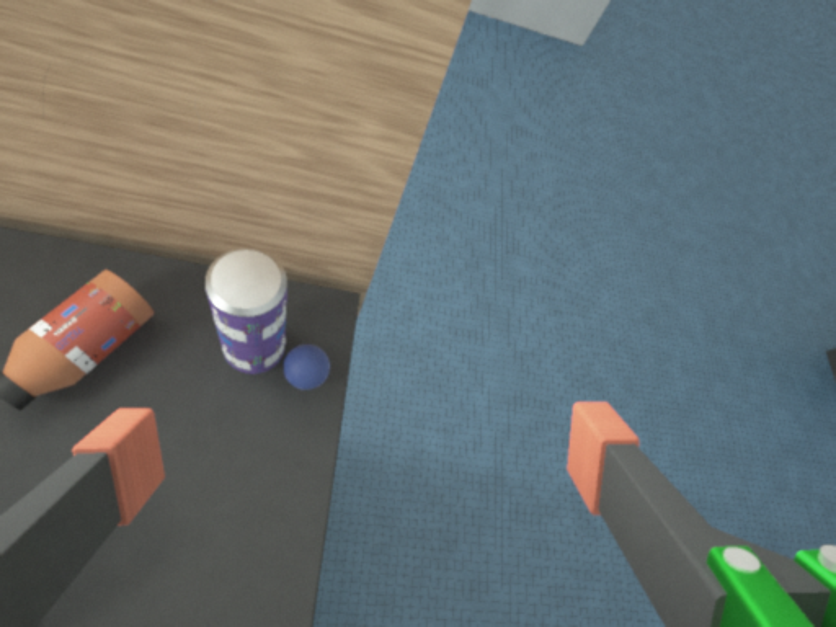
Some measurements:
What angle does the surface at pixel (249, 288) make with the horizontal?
0°
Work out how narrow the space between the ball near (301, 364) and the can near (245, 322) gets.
6 mm
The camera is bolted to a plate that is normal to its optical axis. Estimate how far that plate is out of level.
29°
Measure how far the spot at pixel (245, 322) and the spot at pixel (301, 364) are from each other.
91 mm
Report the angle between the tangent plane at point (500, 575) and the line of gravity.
90°
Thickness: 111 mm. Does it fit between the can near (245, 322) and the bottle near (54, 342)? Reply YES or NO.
NO
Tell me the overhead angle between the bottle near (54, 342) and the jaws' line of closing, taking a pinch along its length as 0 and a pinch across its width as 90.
55°
